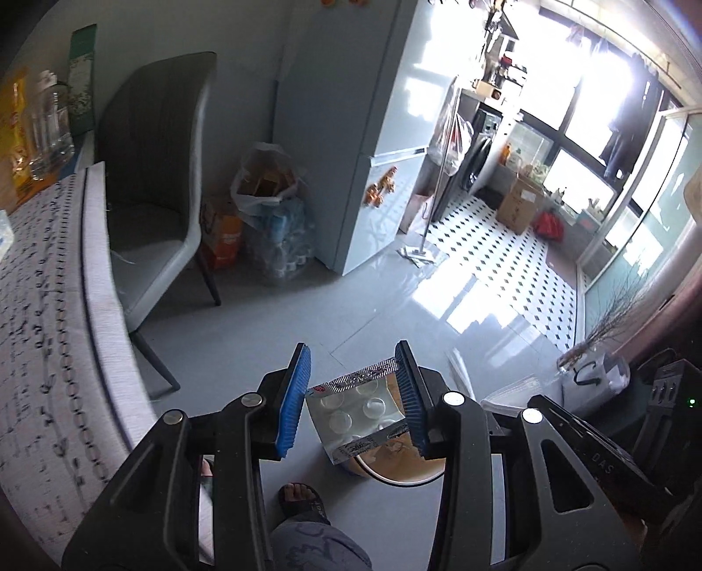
Find the depth of the spot at 338,510. -> roughly 587 mm
Is the distance from the camera to the spot at 563,158 smaller than the distance from the camera to the spot at 286,210? -> no
What's the camera's distance to the spot at 526,371? -> roughly 1061 mm
Looking at this photo, is the spot at 254,228 or the spot at 519,240 farther from where the picture was taken? -> the spot at 519,240
Depth reading at the spot at 496,129? -> roughly 1439 mm
